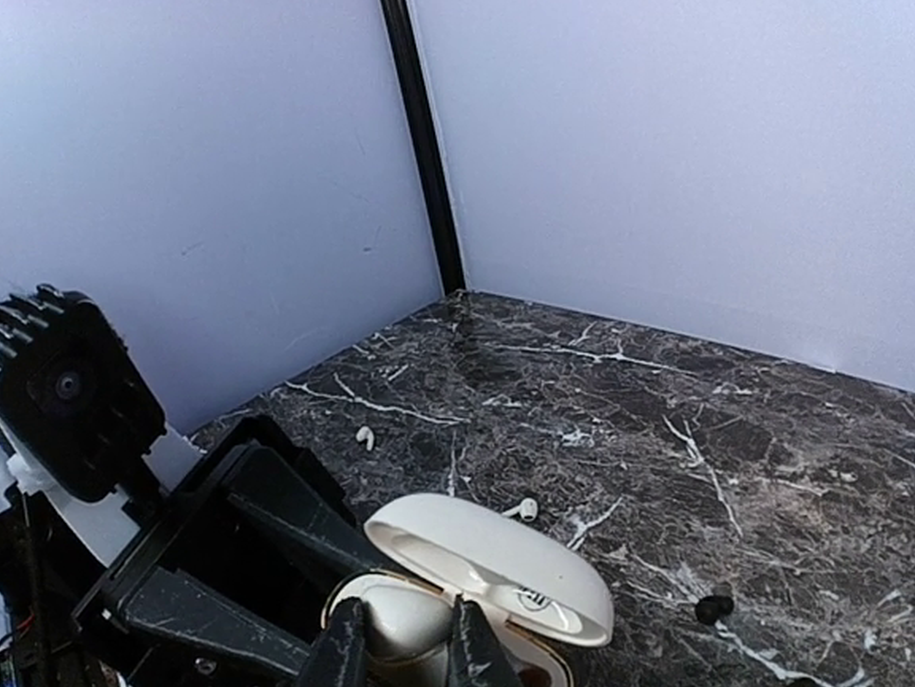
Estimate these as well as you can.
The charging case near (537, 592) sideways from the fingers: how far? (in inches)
Right: 1.0 inches.
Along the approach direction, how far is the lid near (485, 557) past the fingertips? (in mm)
9 millimetres.
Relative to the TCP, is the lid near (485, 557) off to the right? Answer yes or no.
Yes.
